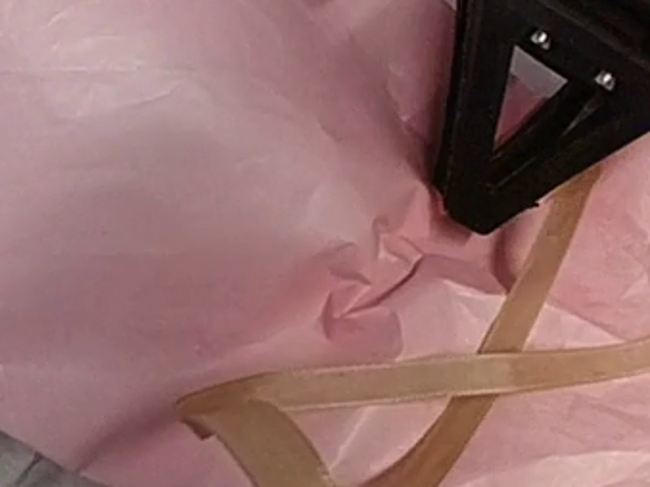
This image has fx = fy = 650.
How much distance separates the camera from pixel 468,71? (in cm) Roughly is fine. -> 17 centimetres
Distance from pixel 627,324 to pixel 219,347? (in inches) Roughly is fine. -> 5 inches
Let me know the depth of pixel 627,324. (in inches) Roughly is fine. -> 7 inches
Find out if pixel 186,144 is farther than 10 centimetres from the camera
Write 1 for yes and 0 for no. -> 1
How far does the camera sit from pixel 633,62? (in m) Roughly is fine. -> 0.15 metres
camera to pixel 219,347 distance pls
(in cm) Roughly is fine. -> 17 centimetres
